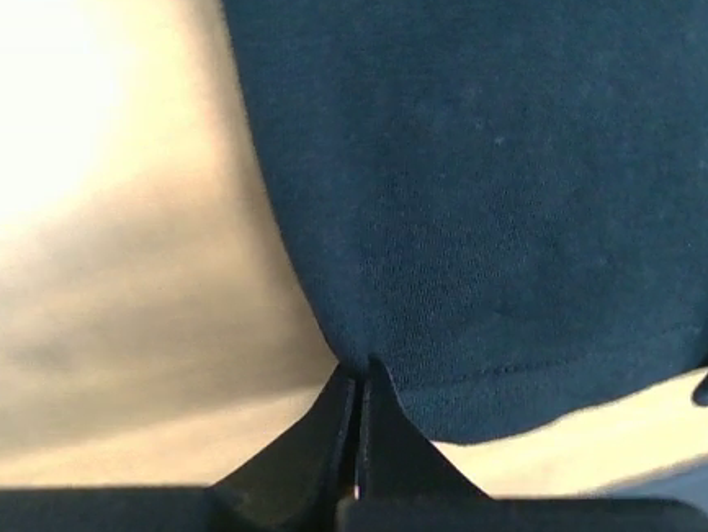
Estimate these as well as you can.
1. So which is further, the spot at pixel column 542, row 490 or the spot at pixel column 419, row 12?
the spot at pixel column 542, row 490
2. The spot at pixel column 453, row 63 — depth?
11.8 centimetres
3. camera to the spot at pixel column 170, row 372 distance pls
14.2 centimetres
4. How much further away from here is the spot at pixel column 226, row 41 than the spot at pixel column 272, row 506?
3.5 centimetres
